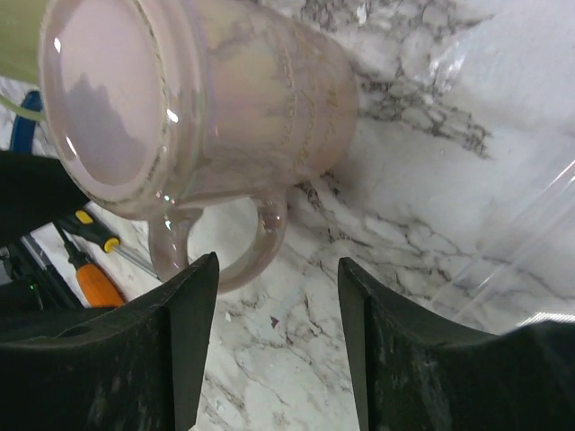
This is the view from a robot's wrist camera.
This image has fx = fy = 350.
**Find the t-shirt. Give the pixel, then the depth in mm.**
T-shirt not found.

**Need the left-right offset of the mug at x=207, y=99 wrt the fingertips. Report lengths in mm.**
17 mm left.

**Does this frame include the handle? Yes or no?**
Yes.

